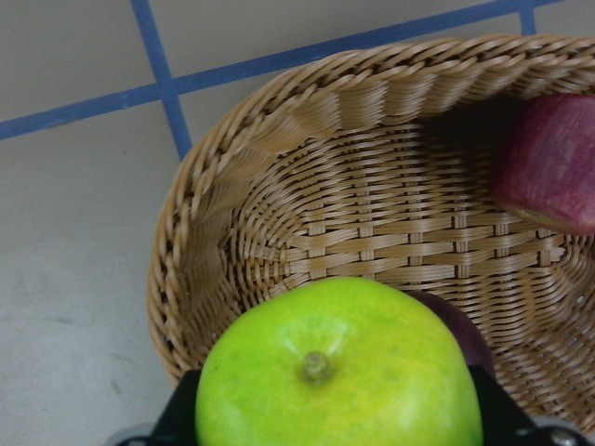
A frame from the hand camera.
Locate a pinkish-red apple with one point. (x=548, y=162)
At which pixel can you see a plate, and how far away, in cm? I can't tell, because I don't see any plate.
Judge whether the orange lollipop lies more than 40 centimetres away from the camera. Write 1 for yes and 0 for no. I'd need a view that shows the orange lollipop, and this one doesn't.
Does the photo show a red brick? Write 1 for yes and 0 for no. 0
Give the depth of the spot at pixel (x=439, y=118) relative to the camera. Tell me briefly. 27.4 centimetres, roughly.
